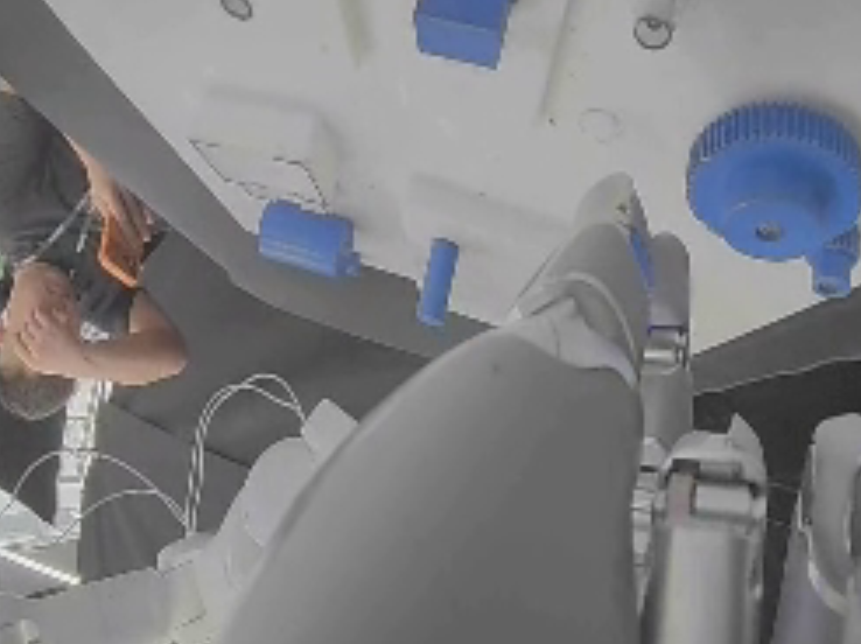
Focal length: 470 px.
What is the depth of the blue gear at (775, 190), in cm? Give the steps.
Actual size ≈ 4.3 cm
Opposite edges: (775, 103), (775, 260)
Apparent size = 260 - 103 = 157 px
Depth = focal length * actual size / apparent size = 470 * 4.3 / 157 = 12.9 cm
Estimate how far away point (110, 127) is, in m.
0.258
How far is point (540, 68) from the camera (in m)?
0.126
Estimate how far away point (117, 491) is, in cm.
114.4
